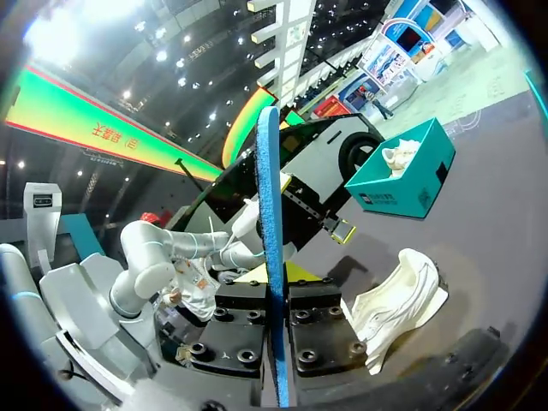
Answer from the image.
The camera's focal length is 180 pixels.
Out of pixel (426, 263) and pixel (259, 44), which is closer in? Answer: pixel (426, 263)
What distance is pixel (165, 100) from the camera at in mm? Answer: 4371
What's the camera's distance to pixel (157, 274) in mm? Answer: 339
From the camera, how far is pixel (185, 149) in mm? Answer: 6306
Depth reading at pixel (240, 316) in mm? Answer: 67
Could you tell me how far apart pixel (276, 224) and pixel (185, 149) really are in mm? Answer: 7451
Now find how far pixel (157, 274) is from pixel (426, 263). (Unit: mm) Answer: 540
